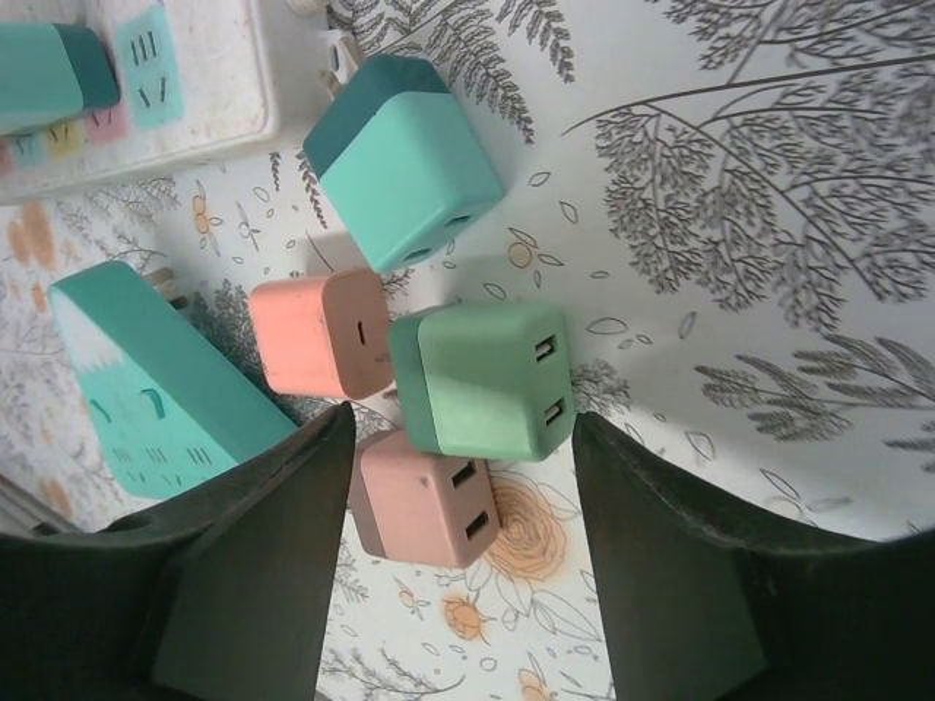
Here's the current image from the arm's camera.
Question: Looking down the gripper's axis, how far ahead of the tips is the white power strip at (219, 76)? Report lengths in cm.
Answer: 9 cm

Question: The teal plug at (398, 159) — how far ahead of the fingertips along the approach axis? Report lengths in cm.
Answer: 5 cm

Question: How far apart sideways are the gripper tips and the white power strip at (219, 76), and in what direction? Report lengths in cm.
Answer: 7 cm left

